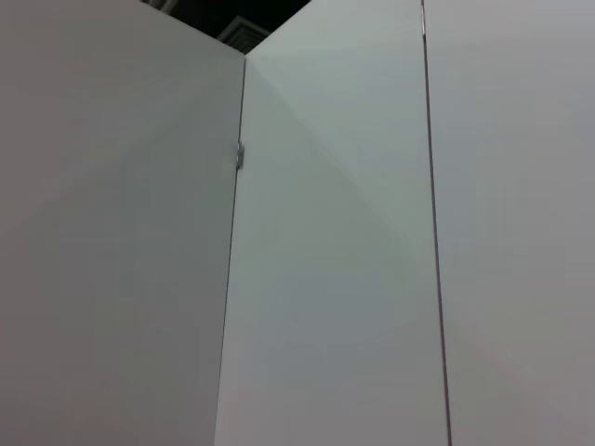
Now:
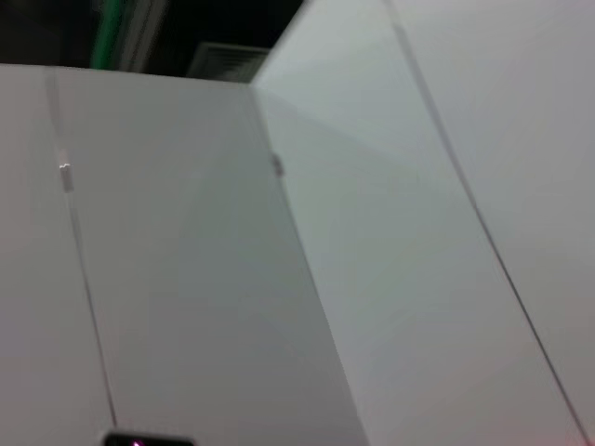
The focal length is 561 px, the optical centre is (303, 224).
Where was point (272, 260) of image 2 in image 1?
[184, 264]
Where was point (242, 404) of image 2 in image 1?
[62, 428]
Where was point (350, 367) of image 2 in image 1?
[223, 427]
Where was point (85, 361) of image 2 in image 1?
out of view
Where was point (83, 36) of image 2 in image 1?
out of view
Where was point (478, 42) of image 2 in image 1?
[525, 98]
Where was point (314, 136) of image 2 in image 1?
[291, 140]
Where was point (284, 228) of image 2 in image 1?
[217, 232]
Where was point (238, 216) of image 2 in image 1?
[166, 196]
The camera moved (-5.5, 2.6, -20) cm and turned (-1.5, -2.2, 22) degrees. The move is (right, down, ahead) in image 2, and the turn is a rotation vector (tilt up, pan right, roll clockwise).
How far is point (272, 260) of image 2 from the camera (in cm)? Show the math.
In image 1: (184, 264)
Lens distortion: small
Without the rotation = (184, 264) rotated by (1.5, 2.2, -22) degrees = (227, 287)
Shift in x = 227 − 272 = -45 px
Pixels from centre = 227 − 303 = -76 px
Depth = (focal length × move right − pixels from centre × move ahead) ÷ shift = (561 × (-5.5) − (-76) × (-20)) ÷ (-45) = (-3085.5 − 1520) ÷ (-45) = -4605.5 ÷ (-45) = 102.3 cm
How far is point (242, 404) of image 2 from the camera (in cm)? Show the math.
In image 1: (62, 428)
Lens distortion: small
Without the rotation = (62, 428) rotated by (1.5, 2.2, -22) degrees = (177, 479)
Shift in y = 479 − 404 = 75 px
Pixels from centre = 479 − 224 = 255 px
Depth = (focal length × move down − pixels from centre × move ahead) ÷ shift = (561 × 2.6 − 255 × (-20)) ÷ 75 = (1458.6 − (-5100)) ÷ 75 = 6558.6 ÷ 75 = 87.4 cm
